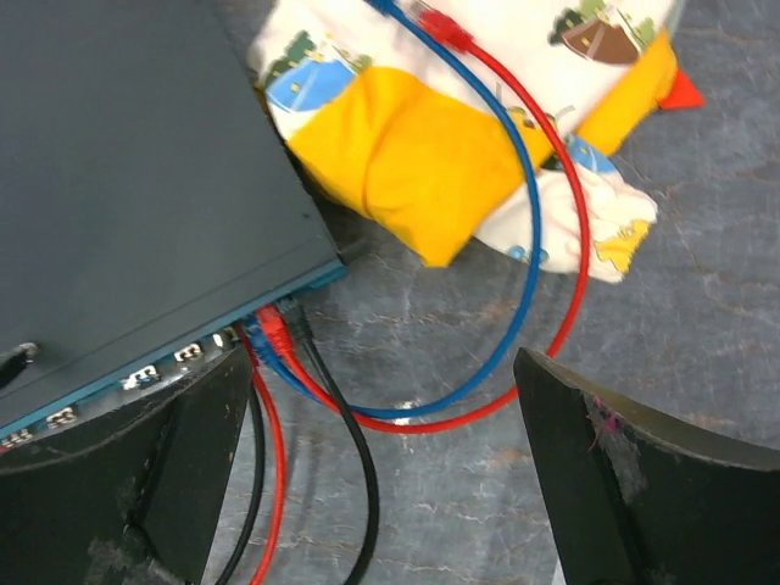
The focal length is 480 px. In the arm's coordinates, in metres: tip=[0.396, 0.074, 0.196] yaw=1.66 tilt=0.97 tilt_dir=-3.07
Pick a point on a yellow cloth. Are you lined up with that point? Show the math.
Yellow cloth: pixel (402, 152)
Going straight down, the gripper lands at: (376, 351)
Error right in the image ≈ 0.016 m
Error up in the image ≈ 0.118 m
Image right, in the arm's axes = (cos(yaw), sin(yaw)) = (cos(1.66), sin(1.66)) = (-0.089, 0.996)
Image up, in the arm's axes = (-sin(yaw), cos(yaw)) = (-0.996, -0.089)
Move = error right * image right + error up * image up = 0.016 * (-0.089, 0.996) + 0.118 * (-0.996, -0.089) = (-0.119, 0.005) m
Goal = tip + move = (0.396, 0.074) + (-0.119, 0.005) = (0.277, 0.079) m
Distance to move = sqrt((-0.119)^2 + 0.005^2) = 0.119 m
Lined up (within 0.02 m)? 0.119 >= 0.02, so no
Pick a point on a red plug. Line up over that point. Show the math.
Red plug: pixel (447, 33)
Going straight down, the gripper lands at: (376, 351)
Error right in the image ≈ 0.043 m
Error up in the image ≈ 0.190 m
Image right, in the arm's axes = (cos(yaw), sin(yaw)) = (cos(1.66), sin(1.66)) = (-0.089, 0.996)
Image up, in the arm's axes = (-sin(yaw), cos(yaw)) = (-0.996, -0.089)
Move = error right * image right + error up * image up = 0.043 * (-0.089, 0.996) + 0.190 * (-0.996, -0.089) = (-0.193, 0.026) m
Goal = tip + move = (0.396, 0.074) + (-0.193, 0.026) = (0.203, 0.100) m
Distance to move = sqrt((-0.193)^2 + 0.026^2) = 0.195 m
Lined up before the move (within 0.02 m)? 0.195 >= 0.02, so no
